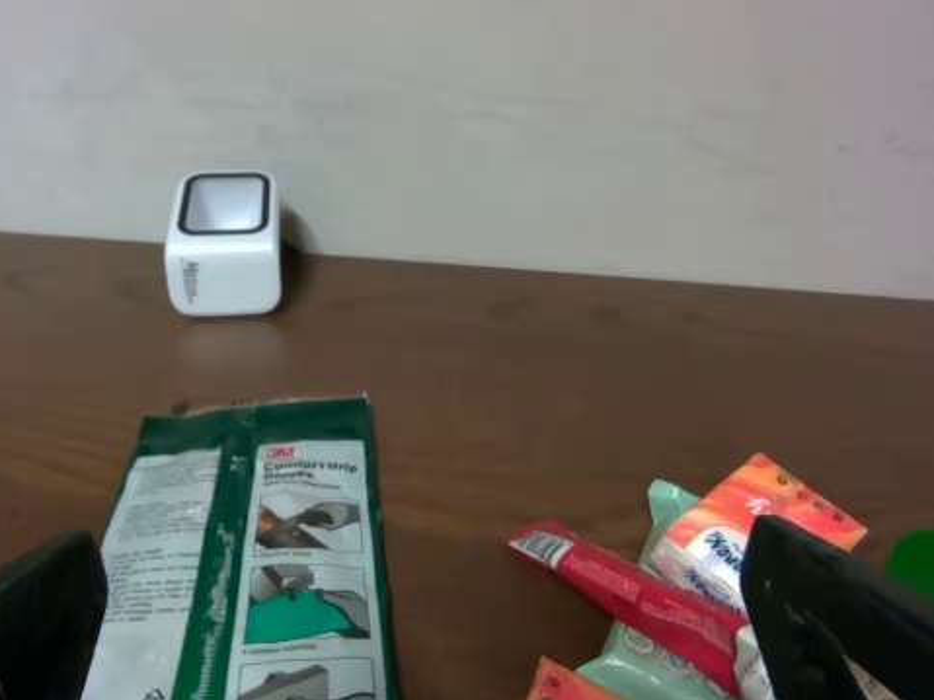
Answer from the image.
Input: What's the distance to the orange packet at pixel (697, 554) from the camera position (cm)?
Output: 25.4 cm
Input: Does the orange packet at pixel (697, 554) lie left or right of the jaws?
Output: right
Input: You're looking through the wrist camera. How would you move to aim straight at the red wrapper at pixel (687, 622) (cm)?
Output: right 10.6 cm, down 12.7 cm
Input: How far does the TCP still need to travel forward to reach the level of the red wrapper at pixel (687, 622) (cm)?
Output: 10.7 cm
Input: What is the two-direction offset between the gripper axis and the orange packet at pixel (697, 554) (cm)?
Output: right 11.5 cm, down 11.0 cm
